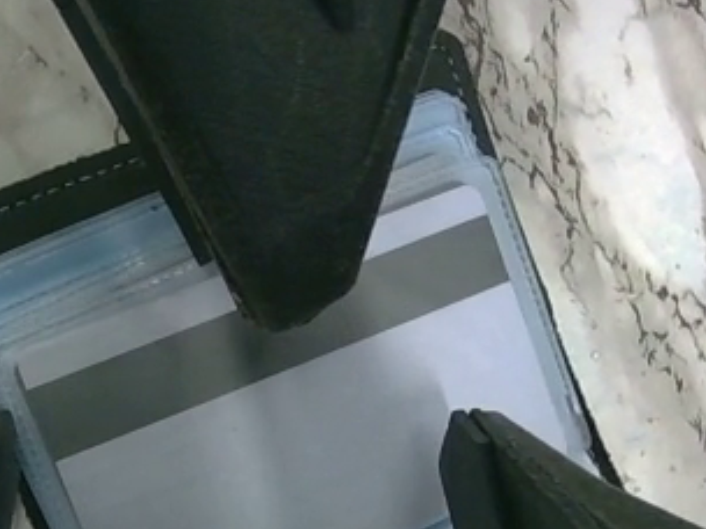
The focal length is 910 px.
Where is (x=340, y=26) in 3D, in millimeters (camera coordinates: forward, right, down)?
(98, -2, -25)

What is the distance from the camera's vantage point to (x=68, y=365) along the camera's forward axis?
150 mm

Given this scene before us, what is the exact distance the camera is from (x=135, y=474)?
15.1 centimetres

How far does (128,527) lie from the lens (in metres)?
0.150

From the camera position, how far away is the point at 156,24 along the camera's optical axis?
90 mm

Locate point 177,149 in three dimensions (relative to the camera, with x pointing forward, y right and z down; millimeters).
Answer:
(97, -19, -12)

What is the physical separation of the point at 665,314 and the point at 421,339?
5.8cm

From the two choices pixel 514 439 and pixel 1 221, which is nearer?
pixel 514 439

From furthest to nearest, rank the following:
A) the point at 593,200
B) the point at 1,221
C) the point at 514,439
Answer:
the point at 593,200, the point at 1,221, the point at 514,439

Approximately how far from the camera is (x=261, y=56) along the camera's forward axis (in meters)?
0.096

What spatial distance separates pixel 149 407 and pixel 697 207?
4.70 inches

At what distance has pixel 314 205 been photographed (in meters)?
0.104

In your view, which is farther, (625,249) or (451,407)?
(625,249)

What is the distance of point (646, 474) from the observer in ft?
0.616

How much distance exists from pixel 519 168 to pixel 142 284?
0.078 metres

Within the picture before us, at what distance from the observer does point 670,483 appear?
0.621 feet

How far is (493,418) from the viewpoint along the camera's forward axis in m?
0.144

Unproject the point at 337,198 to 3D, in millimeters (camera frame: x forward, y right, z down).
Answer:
(105, -2, -7)

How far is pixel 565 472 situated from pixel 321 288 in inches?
1.51

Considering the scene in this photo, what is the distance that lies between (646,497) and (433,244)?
7.1 cm

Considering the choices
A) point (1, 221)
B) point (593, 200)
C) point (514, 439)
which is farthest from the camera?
point (593, 200)

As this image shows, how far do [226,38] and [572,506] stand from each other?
0.063 metres
